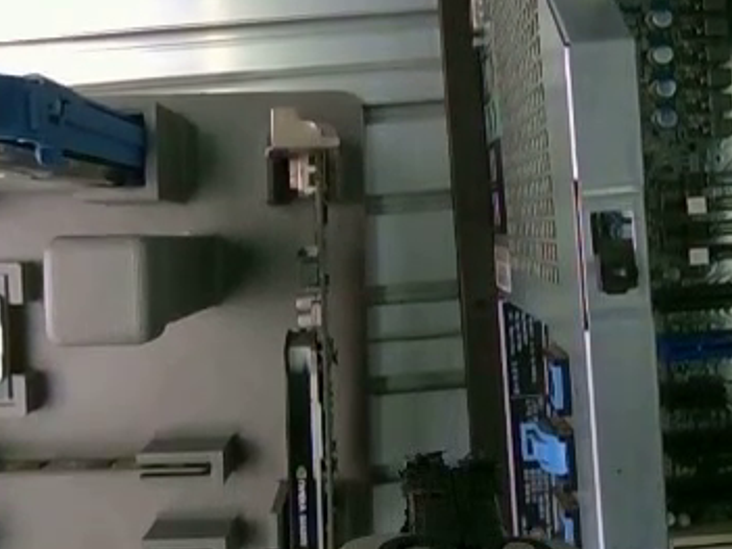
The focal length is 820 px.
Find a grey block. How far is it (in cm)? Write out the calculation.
Position in the image: (117, 289)
Edges: (133, 236), (133, 343)
Apparent size = 343 - 236 = 107 px
Real size: about 2.8 cm
Depth = focal length * real size / apparent size = 820 * 2.8 / 107 = 21.5 cm
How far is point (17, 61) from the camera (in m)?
0.360
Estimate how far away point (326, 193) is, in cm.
30.0
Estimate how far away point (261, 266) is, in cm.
35.8
